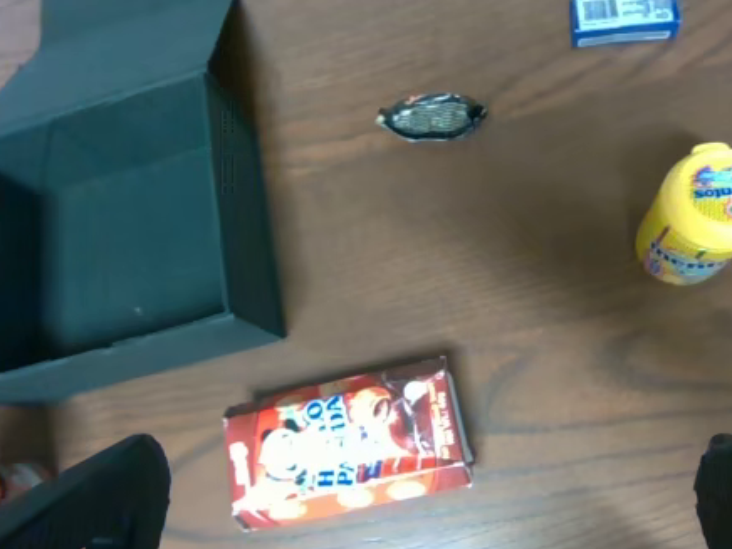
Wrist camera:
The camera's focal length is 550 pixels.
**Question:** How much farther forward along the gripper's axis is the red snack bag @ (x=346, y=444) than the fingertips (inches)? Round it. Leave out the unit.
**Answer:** 7

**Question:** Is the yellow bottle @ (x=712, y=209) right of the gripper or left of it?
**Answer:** right

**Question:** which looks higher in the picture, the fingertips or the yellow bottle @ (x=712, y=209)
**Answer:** the yellow bottle @ (x=712, y=209)

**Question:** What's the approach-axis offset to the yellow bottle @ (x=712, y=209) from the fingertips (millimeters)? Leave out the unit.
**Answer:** 200

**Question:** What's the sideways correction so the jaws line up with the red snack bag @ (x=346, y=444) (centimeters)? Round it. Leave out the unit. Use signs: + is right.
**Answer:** -5

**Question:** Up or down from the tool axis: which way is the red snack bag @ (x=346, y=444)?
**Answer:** down

